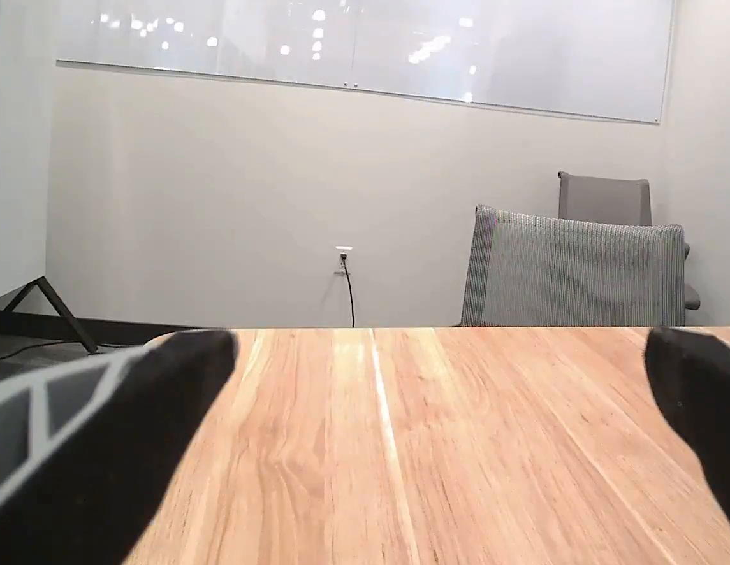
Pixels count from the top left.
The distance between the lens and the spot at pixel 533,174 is 2.78 m.
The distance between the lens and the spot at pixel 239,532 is 0.49 m.
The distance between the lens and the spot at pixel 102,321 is 2.86 m.
